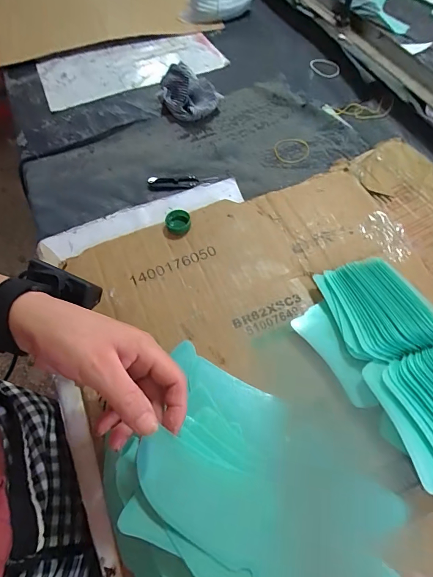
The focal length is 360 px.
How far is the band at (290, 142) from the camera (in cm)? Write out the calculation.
Edge pixels: (273, 150), (310, 150)
Real size ≈ 5.6 cm
Size in the image = 310 − 273 = 37 px
Distance from the camera = focal length × real size / size in the image = 360 × 5.6 / 37 = 54.5 cm
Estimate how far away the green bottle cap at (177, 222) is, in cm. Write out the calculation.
Edge pixels: (178, 209), (178, 236)
Real size ≈ 3.5 cm
Size in the image = 236 − 209 = 27 px
Distance from the camera = focal length × real size / size in the image = 360 × 3.5 / 27 = 46.7 cm
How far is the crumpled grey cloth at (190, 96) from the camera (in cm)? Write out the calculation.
Edge pixels: (162, 78), (214, 112)
Real size ≈ 10.0 cm
Size in the image = √((214 − 162)² + (112 − 78)²) = 62 px
Distance from the camera = focal length × real size / size in the image = 360 × 10.0 / 62 = 58.1 cm
